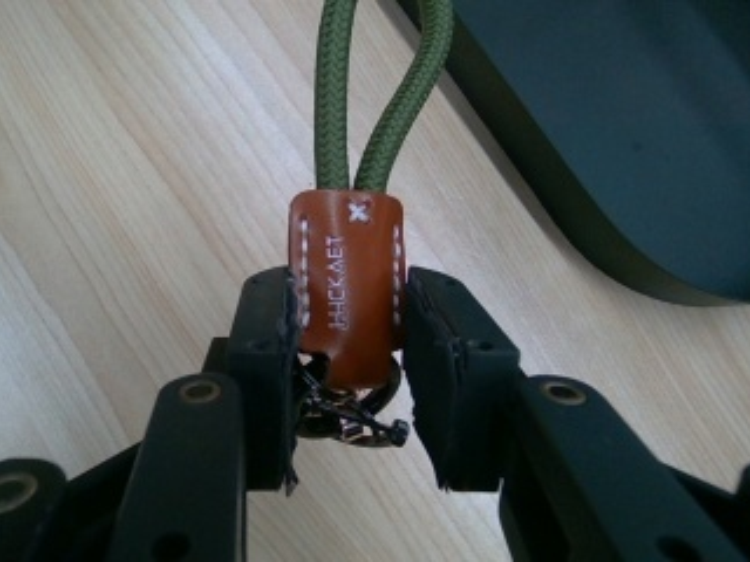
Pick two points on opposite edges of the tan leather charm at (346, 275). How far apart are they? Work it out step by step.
Actual size: about 3.8 cm
Opposite edges: (346, 190), (346, 389)
Size in the image = 389 - 190 = 199 px
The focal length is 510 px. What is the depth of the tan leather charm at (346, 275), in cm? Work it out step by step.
Distance = focal length * actual size / size in the image = 510 * 3.8 / 199 = 9.7 cm
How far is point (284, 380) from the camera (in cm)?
7.8
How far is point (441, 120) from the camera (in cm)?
22.0
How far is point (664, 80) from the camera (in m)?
0.225
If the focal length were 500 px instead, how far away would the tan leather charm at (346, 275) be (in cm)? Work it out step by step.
Distance = focal length * actual size / size in the image = 500 * 3.8 / 199 = 9.5 cm
